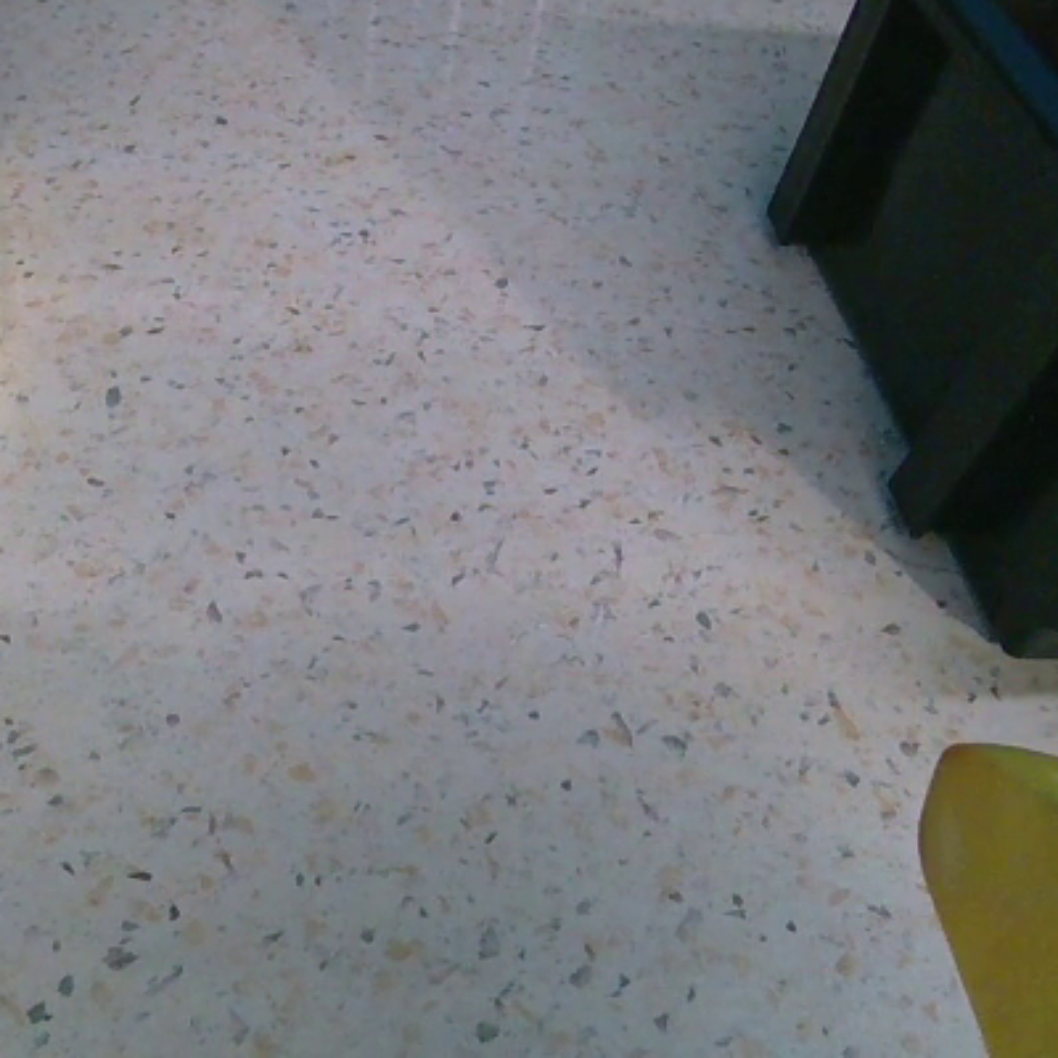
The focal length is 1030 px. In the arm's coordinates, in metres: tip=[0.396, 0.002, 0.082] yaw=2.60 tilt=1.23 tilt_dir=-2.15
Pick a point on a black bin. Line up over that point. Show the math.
Black bin: at (1038, 318)
Spot straight below the gripper: (364, 1007)
Error right in the picture ≈ 0.105 m
Error up in the picture ≈ 0.090 m
Picture right, in the arm's axes = (cos(yaw), sin(yaw)) = (cos(2.60), sin(2.60)) = (-0.857, 0.516)
Picture up, in the arm's axes = (-sin(yaw), cos(yaw)) = (-0.516, -0.857)
Move = error right × picture right + error up × picture up = 0.105 × (-0.857, 0.516) + 0.090 × (-0.516, -0.857) = (-0.136, -0.023) m
New position = tip + move = (0.396, 0.002) + (-0.136, -0.023) = (0.260, -0.021) m
Distance to move = √((-0.136)² + (-0.023)²) = 0.138 m
Lined up to begin with (within 0.02 m)? 0.138 ≥ 0.02, so no
